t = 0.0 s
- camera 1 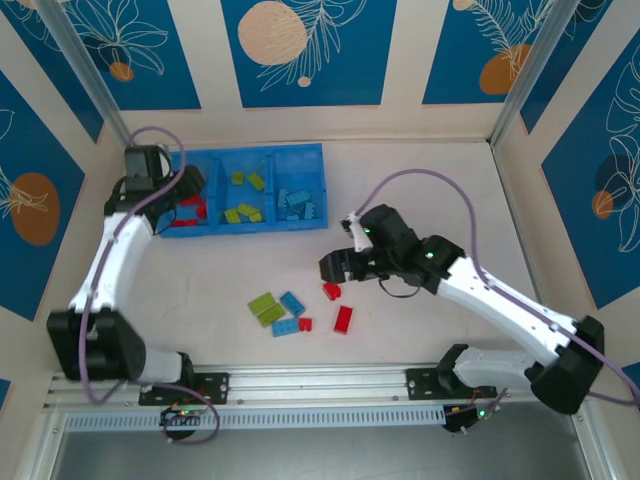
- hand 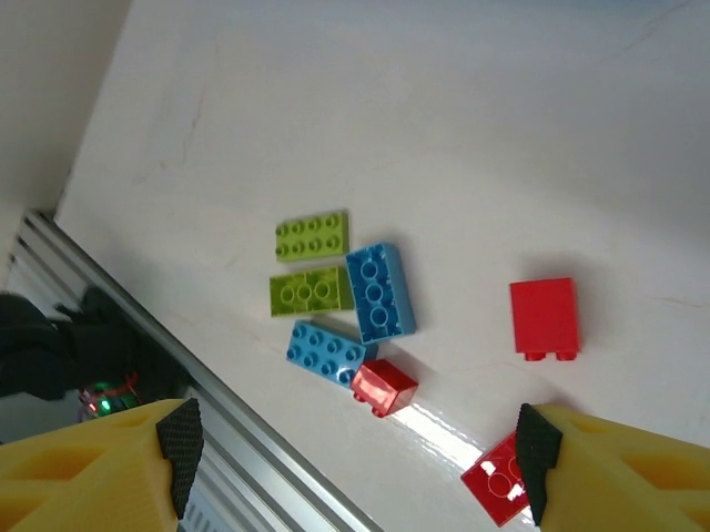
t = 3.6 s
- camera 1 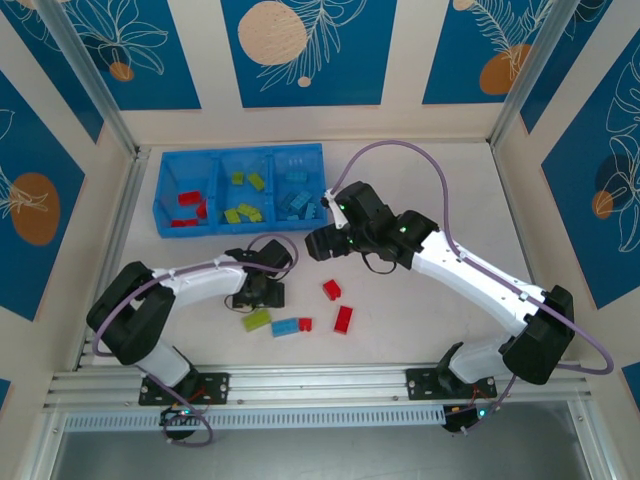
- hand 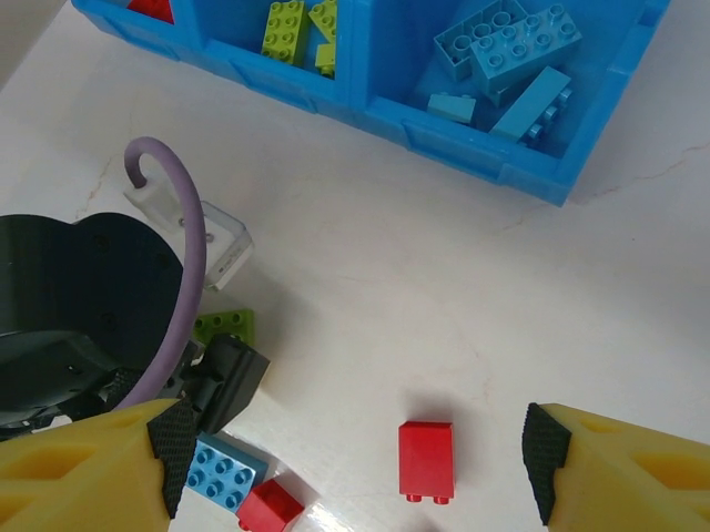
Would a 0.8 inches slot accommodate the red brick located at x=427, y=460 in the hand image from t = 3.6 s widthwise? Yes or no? No
